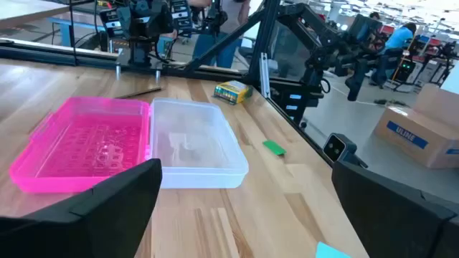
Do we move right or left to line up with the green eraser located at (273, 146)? Right.
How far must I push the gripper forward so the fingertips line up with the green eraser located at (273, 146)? About 32.0 cm.
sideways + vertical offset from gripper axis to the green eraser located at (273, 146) 7.1 cm right; 12.7 cm down.
